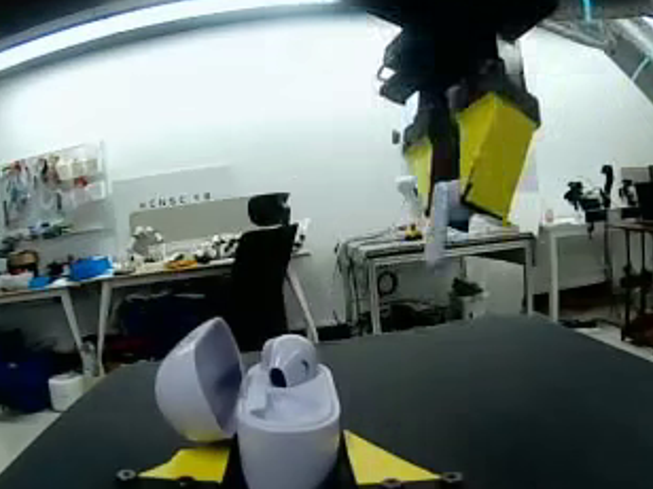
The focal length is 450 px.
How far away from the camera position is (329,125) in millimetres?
3079

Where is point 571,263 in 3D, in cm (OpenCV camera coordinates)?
(204.2, 13.4, 333.0)

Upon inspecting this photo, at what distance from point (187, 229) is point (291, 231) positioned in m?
1.146

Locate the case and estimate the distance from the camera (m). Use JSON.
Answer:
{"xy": [289, 445], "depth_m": 0.085}

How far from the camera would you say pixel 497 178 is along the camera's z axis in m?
0.145

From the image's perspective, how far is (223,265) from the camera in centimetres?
247.8

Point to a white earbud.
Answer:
(437, 219)

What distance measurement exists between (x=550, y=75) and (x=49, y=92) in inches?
158.61

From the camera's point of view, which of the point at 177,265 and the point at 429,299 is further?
the point at 429,299

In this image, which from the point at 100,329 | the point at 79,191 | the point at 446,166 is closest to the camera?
the point at 446,166

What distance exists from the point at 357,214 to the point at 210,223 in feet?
3.294

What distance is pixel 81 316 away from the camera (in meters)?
2.742

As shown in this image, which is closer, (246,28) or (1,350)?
(1,350)

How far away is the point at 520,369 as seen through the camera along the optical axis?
0.474 m

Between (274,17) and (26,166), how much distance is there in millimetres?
2223

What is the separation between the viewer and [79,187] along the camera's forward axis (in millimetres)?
2904

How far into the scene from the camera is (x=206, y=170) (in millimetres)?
3007

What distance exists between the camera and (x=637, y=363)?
41.8 centimetres

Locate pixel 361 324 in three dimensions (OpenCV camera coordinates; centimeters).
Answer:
(22.7, 51.5, 284.0)
